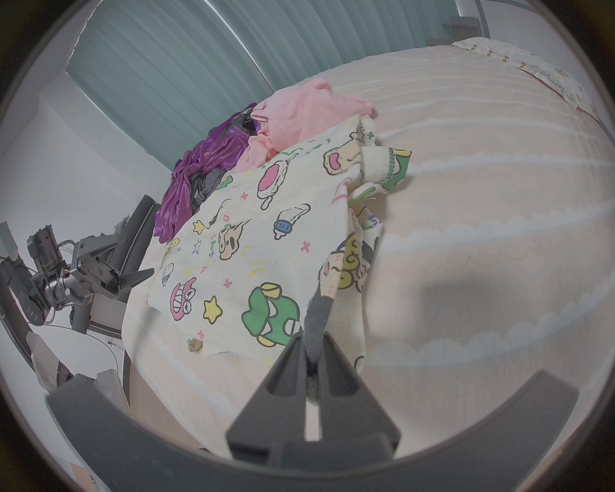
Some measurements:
camera depth of the surface at [154, 252]: 16.4 inches
camera depth of the surface at [435, 127]: 5.6 inches
camera depth of the surface at [191, 211]: 13.1 inches
camera depth of the surface at [426, 172]: 4.9 inches
camera depth of the surface at [402, 313]: 3.6 inches
camera depth of the surface at [162, 187]: 63.3 inches
distance from camera to the surface at [368, 347]: 3.6 inches
